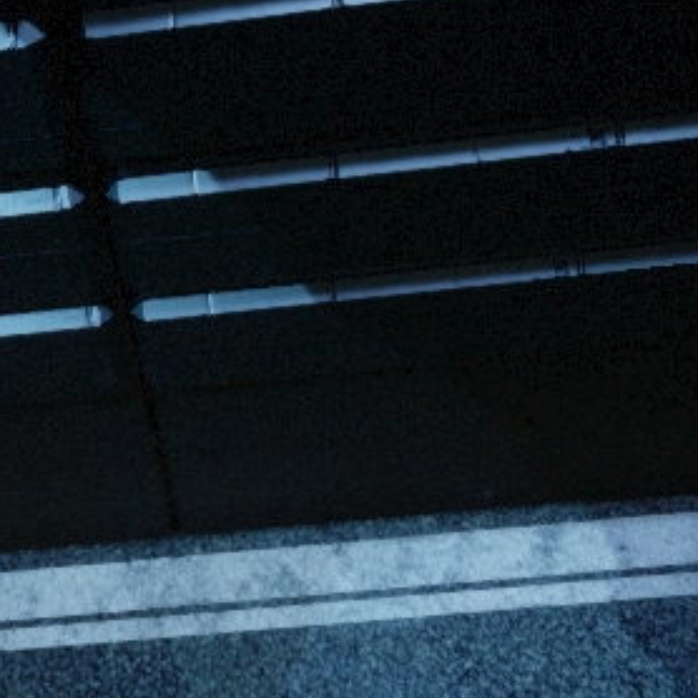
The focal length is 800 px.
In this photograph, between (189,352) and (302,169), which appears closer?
(302,169)

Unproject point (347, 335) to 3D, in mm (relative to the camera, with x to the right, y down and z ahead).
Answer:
(-47, -102, 5271)

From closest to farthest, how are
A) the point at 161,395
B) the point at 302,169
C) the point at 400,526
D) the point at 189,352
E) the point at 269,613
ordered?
1. the point at 302,169
2. the point at 189,352
3. the point at 161,395
4. the point at 269,613
5. the point at 400,526

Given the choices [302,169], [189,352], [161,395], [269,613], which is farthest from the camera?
[269,613]

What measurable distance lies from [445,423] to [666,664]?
94.7 inches

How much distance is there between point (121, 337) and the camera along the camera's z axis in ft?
16.7

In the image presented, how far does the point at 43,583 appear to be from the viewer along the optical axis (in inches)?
269

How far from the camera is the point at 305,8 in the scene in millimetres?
3609

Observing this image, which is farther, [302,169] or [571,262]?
[571,262]

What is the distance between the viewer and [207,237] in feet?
14.6

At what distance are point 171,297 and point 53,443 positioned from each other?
1.88m

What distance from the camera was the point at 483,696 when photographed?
6553 mm

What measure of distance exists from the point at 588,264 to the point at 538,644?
10.6 feet

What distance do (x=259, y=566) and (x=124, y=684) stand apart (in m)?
1.48

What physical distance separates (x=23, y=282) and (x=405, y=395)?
9.69 ft

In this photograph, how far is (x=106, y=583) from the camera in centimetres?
688

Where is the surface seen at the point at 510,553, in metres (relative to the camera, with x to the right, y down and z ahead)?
(1.27, 1.69, 7.37)

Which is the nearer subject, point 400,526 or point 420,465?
point 420,465

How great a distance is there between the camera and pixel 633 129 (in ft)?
15.0

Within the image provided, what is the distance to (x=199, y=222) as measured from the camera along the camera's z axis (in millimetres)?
4370

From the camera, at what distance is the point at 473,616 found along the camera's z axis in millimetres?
6968

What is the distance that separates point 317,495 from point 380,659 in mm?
1321

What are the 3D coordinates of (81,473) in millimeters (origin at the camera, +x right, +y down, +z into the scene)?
(-2163, 998, 6243)
